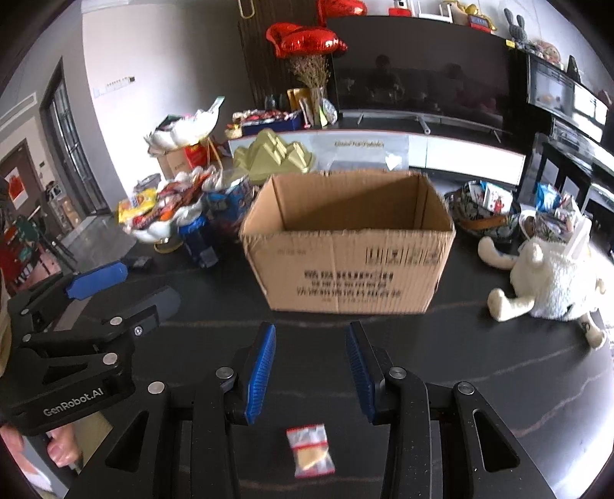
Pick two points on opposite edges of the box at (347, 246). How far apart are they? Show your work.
Actual span ≈ 20.4 cm
Opposite edges: (347, 172), (347, 312)
Apparent span = 312 - 172 = 140 px
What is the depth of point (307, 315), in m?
0.34
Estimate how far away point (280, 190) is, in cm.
36.1
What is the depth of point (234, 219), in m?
0.43
